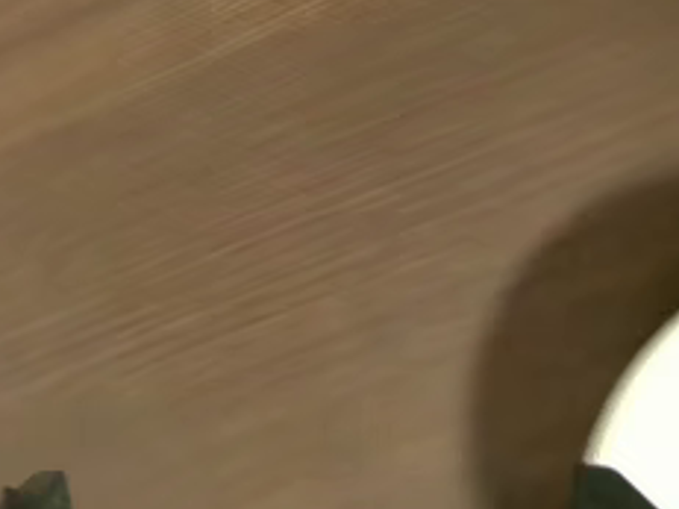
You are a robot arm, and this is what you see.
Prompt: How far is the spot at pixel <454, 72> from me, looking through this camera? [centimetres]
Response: The spot at pixel <454, 72> sits about 37.1 centimetres away.

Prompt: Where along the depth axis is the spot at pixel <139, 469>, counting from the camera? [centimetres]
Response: Around 37.7 centimetres.

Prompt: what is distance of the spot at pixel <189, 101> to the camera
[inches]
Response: Around 14.8 inches.

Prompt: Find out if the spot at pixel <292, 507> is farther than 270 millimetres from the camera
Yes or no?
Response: Yes.

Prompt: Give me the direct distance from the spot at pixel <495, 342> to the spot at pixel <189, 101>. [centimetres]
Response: Best guess: 15.2 centimetres.

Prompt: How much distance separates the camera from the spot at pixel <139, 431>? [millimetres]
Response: The camera is 377 millimetres from the spot at pixel <139, 431>.

